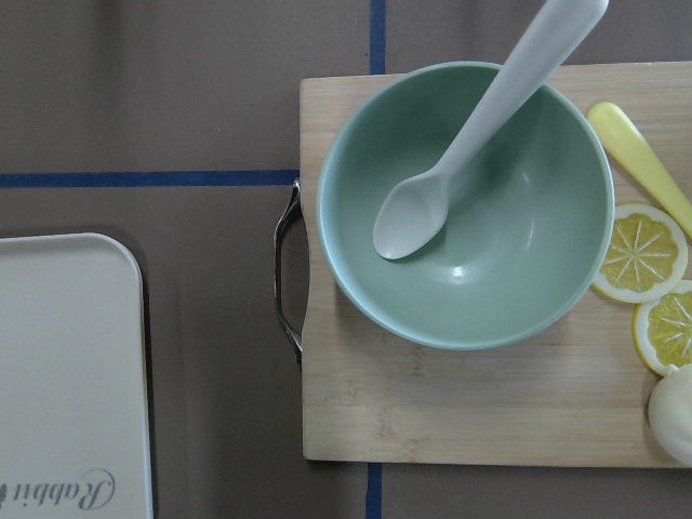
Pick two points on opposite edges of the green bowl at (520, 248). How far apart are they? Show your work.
Actual size: about 13.6 cm
Opposite edges: (328, 152), (600, 262)
Size in pixels = sqrt((600 - 328)^2 + (262 - 152)^2) = 293 px
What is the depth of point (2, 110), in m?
0.349
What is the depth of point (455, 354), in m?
0.304
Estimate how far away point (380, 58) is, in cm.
32.6
